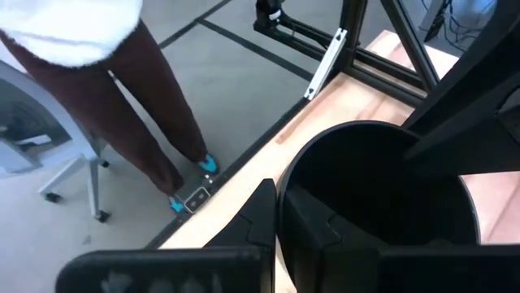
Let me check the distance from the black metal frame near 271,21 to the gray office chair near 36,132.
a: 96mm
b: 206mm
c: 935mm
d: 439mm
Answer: c: 935mm
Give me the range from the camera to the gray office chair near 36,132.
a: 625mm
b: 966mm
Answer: b: 966mm
